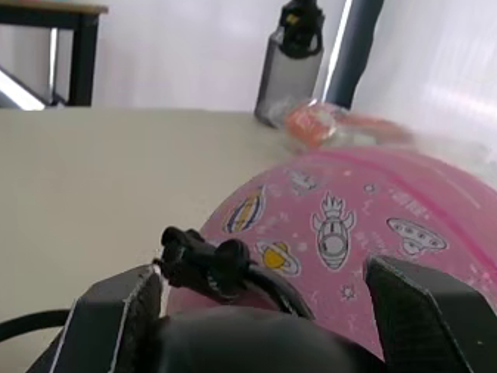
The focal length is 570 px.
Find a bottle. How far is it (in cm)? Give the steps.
Pixel: (292, 53)
Edges: (268, 51), (320, 62)
Span in the image = √((320 - 268)² + (62 - 51)²) = 53 px
Physical span ≈ 8.2 cm
Distance from the camera = focal length · physical span / span in the image = 570 · 8.2 / 53 = 88.2 cm
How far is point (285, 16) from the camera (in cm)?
87.2
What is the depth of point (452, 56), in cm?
93.0
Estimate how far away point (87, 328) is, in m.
0.070
